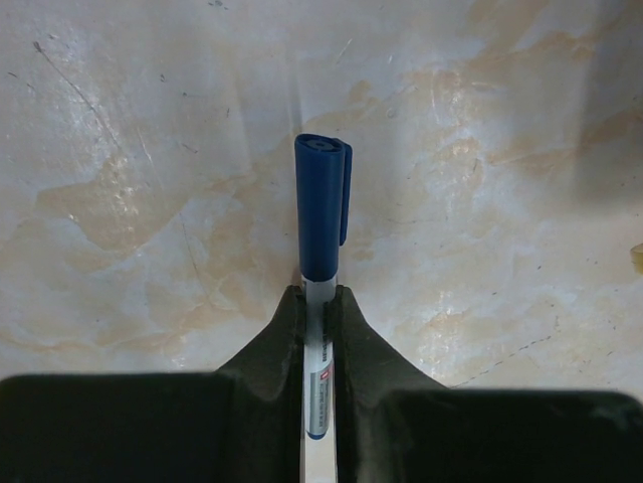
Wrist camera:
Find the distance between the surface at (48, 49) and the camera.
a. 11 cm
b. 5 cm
a. 11 cm
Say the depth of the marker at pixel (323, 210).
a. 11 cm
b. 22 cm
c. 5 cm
a. 11 cm
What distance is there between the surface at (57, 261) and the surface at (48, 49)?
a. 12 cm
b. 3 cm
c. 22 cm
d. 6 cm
d. 6 cm
